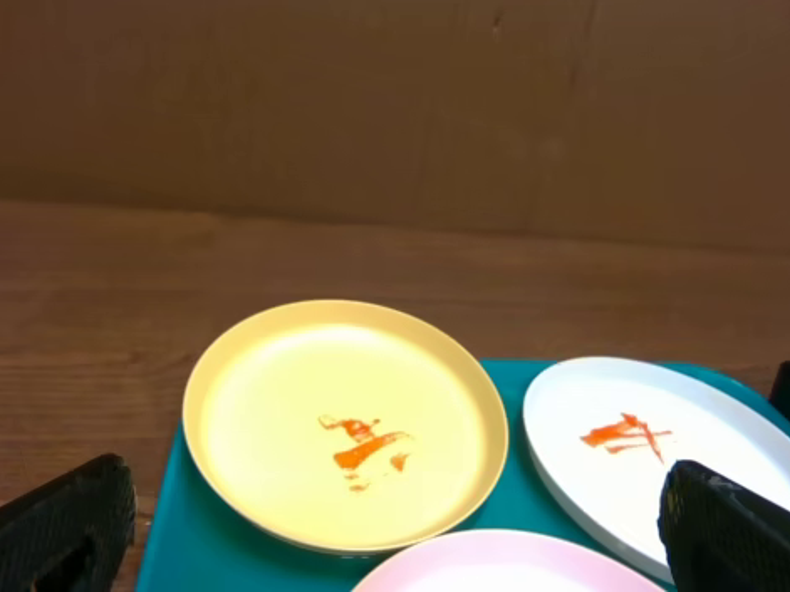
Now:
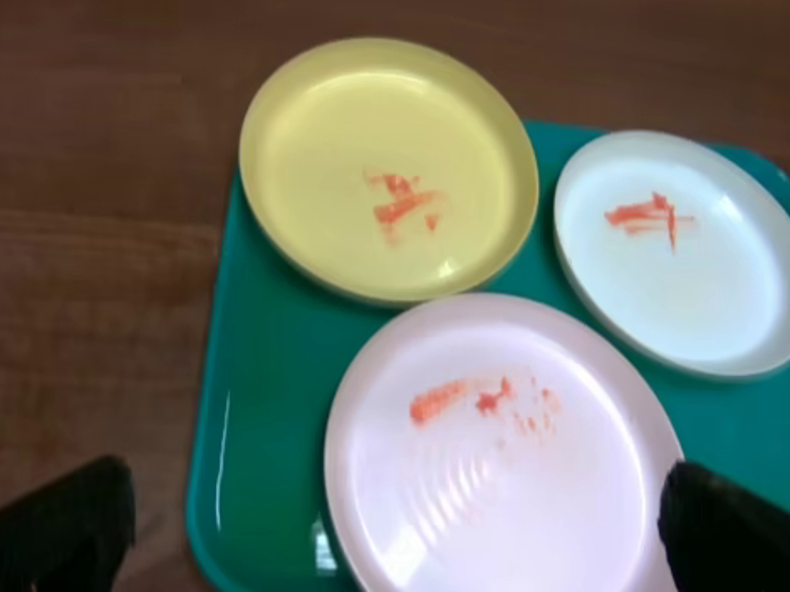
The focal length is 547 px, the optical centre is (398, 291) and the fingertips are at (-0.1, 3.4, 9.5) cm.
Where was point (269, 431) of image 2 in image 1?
out of view
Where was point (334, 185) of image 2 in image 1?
[288, 436]
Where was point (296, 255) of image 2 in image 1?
[249, 513]
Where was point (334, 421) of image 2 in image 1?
out of view
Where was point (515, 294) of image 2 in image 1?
[505, 528]
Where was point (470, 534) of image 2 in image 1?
out of view
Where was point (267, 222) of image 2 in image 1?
[215, 481]
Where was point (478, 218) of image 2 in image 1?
[449, 454]
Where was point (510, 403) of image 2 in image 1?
out of view
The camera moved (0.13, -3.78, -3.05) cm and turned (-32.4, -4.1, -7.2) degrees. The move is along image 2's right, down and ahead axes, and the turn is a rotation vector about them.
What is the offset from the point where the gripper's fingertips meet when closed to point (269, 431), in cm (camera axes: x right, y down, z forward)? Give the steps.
Match in image 1: out of view, so can't triangulate
Estimated depth ≈ 27.7 cm
Right of the camera = (x - centre x) * depth / focal length = (269 - 398) * 27.7 / 547 = -6.5 cm
Down from the camera = (y - centre y) * depth / focal length = (431 - 291) * 27.7 / 547 = 7.1 cm
Offset = (right, down, depth) - fingertips = (-6.5, 7.1, 27.7) - (-0.1, 3.4, 9.5) = (-6.4, 3.7, 18.2) cm
Would the fingertips close on that exact spot? no
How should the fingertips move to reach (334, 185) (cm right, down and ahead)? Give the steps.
Match in image 1: (288, 436)
Lens distortion: small
Without the rotation = (288, 436) rotated by (32.4, 4.1, 7.2) degrees = (330, 106)
Disparity in y = 106 - 185 = -79 px
Pixels from centre = 106 - 291 = -185 px
Depth = (focal length * move down - pixels from centre * move ahead) / disparity = (547 * (-3.78) - (-185) * (-3.05)) / (-79) = (-2067.66 - 564.25) / (-79) = -2631.91 / (-79) = 33.3 cm
Right of the camera = (x - centre x) * depth / focal length = (334 - 398) * 33.3 / 547 = -3.9 cm
Down from the camera = (y - centre y) * depth / focal length = (185 - 291) * 33.3 / 547 = -6.5 cm
Offset = (right, down, depth) - fingertips = (-3.9, -6.5, 33.3) - (-0.1, 3.4, 9.5) = (-3.8, -9.9, 23.8) cm
Would the fingertips close on that exact spot? no
